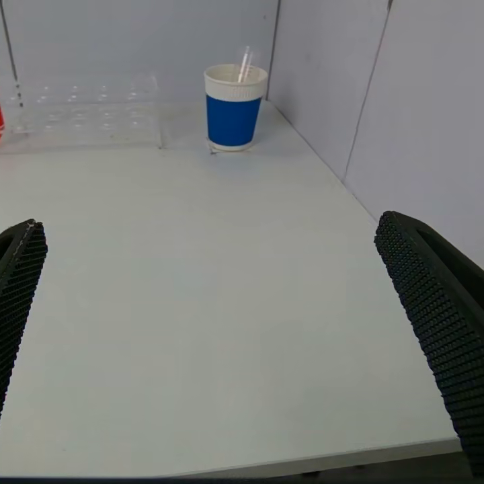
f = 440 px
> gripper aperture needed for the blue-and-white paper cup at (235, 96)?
About 6.3 cm across.
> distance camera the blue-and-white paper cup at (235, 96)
That's 50.8 cm.
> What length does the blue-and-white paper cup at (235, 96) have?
Looks like 10.9 cm.
